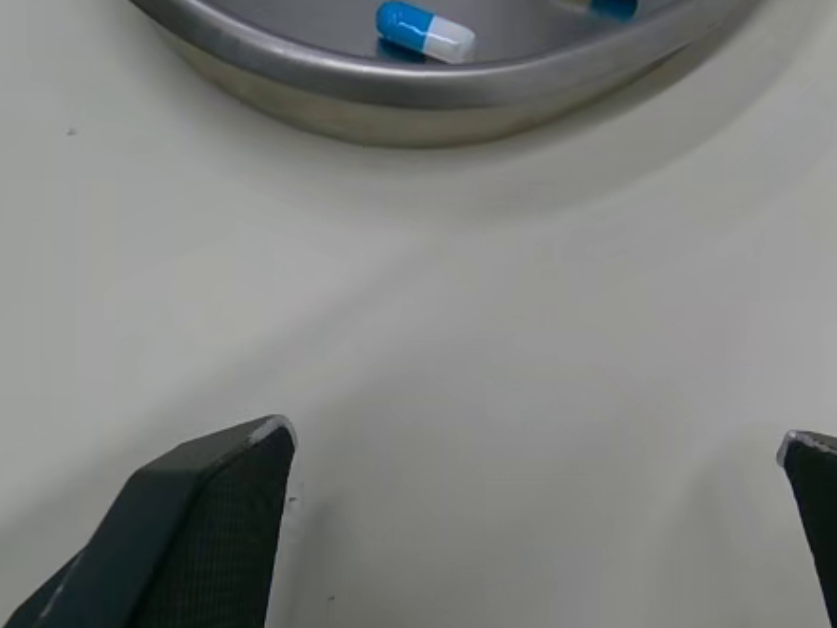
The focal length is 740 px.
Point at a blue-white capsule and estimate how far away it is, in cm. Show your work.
Pixel: (403, 23)
Edges: (376, 14), (473, 51)
Size in the image = √((473 - 376)² + (51 - 14)²) = 104 px
True size ≈ 1.9 cm
Depth = focal length · true size / size in the image = 740 · 1.9 / 104 = 13.5 cm
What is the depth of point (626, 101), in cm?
14.1
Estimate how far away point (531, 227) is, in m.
0.129
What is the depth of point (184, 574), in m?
0.066
